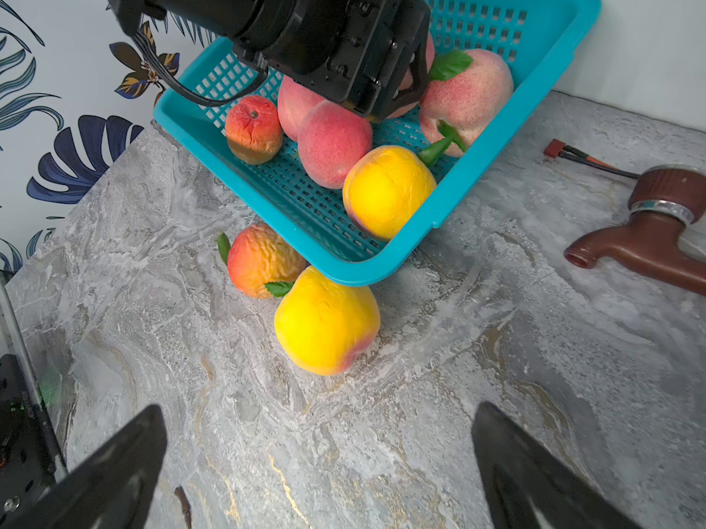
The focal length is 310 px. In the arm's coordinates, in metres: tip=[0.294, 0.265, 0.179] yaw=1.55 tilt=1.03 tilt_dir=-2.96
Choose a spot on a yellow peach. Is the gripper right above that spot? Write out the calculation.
Yellow peach: pixel (327, 321)
Spot straight below the gripper: (395, 433)
Error right in the picture ≈ -0.031 m
Error up in the picture ≈ 0.062 m
Picture right, in the arm's axes = (cos(yaw), sin(yaw)) = (cos(1.55), sin(1.55)) = (0.021, 1.000)
Picture up, in the arm's axes = (-sin(yaw), cos(yaw)) = (-1.000, 0.021)
Move = error right · picture right + error up · picture up = -0.031 · (0.021, 1.000) + 0.062 · (-1.000, 0.021) = (-0.063, -0.030) m
New position = tip + move = (0.294, 0.265) + (-0.063, -0.030) = (0.231, 0.235) m
Length of the move = √((-0.063)² + (-0.030)²) = 0.070 m
Lined up (within 0.02 m)? 0.070 ≥ 0.02, so no
